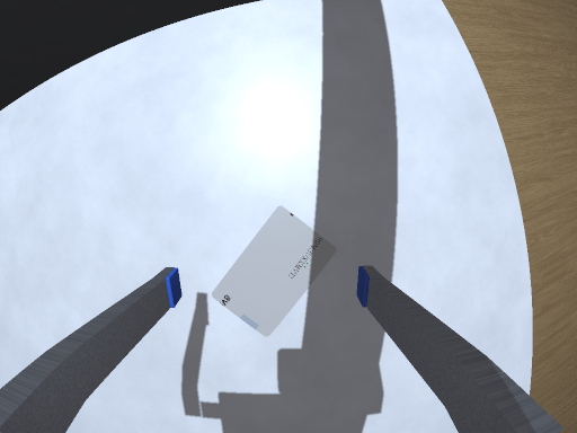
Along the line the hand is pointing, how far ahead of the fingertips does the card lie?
0.054 meters
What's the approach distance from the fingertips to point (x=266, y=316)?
0.045 meters
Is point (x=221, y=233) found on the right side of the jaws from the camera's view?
no
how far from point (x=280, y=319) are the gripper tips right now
0.069 meters
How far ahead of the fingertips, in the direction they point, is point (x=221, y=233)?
0.062 meters
